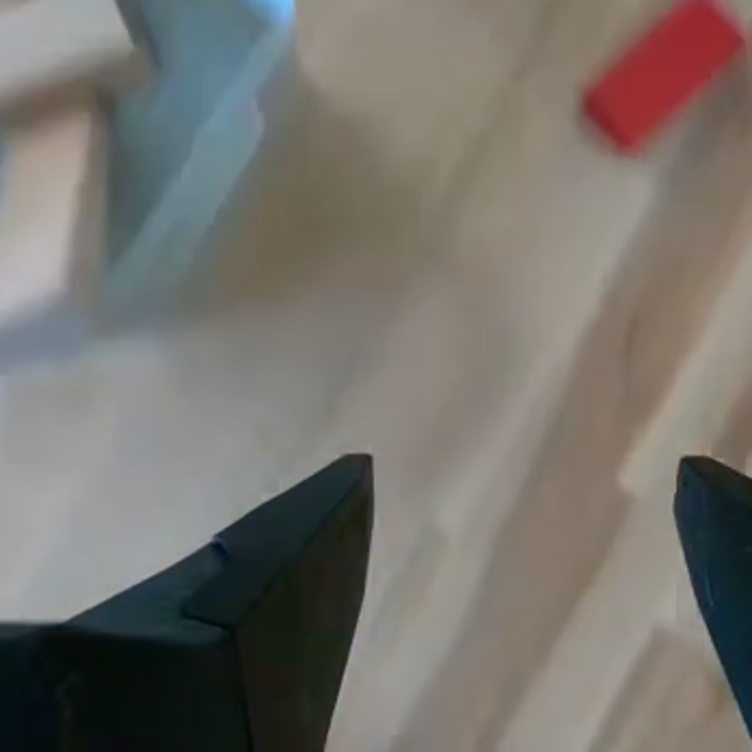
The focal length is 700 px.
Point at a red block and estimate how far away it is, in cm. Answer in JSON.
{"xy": [688, 48], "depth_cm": 26.4}
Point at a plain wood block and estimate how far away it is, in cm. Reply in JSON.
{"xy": [44, 46], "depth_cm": 23.4}
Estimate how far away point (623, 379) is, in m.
0.279
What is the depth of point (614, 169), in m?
0.277
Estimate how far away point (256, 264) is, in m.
0.269
